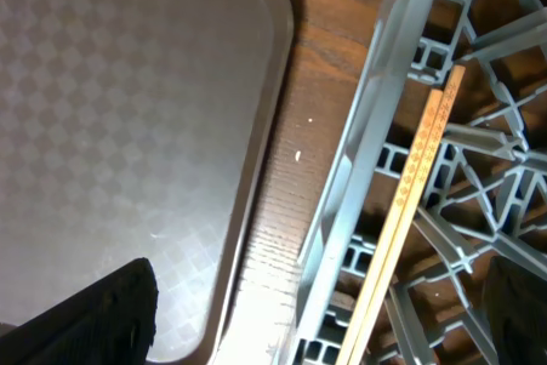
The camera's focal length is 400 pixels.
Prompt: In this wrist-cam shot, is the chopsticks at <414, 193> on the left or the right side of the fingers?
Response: Right.

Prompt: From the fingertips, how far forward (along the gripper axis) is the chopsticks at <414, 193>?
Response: About 133 mm.

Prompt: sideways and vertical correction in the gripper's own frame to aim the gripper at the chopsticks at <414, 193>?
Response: 61 mm right; 52 mm down.

